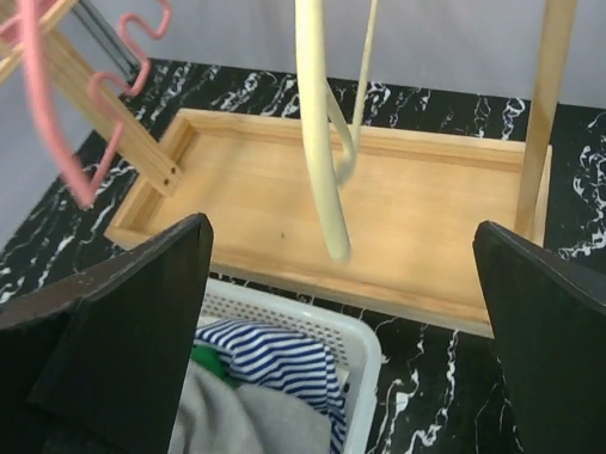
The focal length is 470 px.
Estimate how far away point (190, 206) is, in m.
0.706
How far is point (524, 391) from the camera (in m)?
0.109
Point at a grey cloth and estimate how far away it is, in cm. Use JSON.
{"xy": [250, 418], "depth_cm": 38.9}
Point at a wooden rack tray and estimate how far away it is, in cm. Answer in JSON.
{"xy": [420, 191], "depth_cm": 63.3}
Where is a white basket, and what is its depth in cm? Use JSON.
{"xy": [354, 343], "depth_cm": 46.2}
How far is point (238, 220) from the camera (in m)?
0.673
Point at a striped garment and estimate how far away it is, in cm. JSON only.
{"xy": [271, 357], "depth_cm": 45.9}
